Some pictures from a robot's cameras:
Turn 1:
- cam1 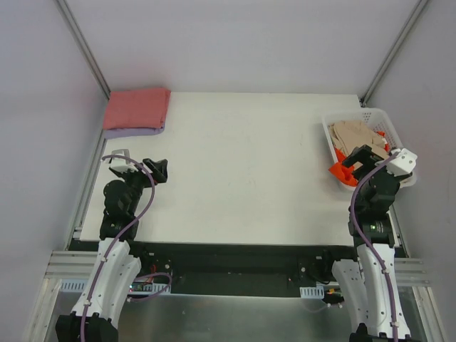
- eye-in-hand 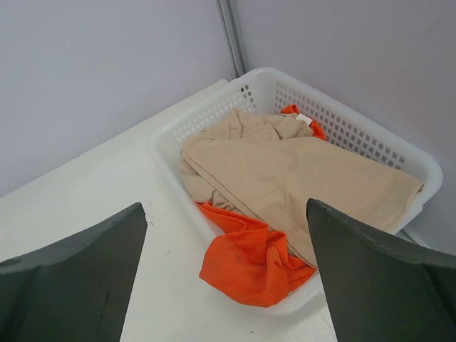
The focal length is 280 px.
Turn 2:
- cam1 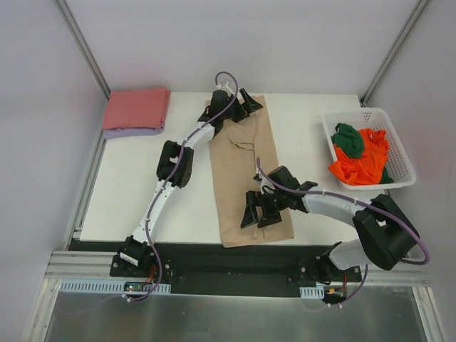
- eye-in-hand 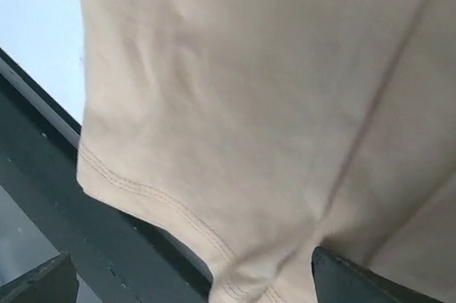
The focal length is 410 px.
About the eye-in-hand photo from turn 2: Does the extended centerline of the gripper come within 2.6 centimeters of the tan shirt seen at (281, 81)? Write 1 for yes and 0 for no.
0
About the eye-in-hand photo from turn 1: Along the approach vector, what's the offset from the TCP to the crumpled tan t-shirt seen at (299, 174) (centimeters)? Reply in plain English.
Only counting the approach direction, the crumpled tan t-shirt seen at (299, 174) is forward of the fingertip plane by 14.2 centimeters.
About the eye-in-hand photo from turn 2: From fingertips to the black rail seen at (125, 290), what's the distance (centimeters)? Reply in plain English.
From the fingertips, the distance to the black rail seen at (125, 290) comes to 17.1 centimeters.
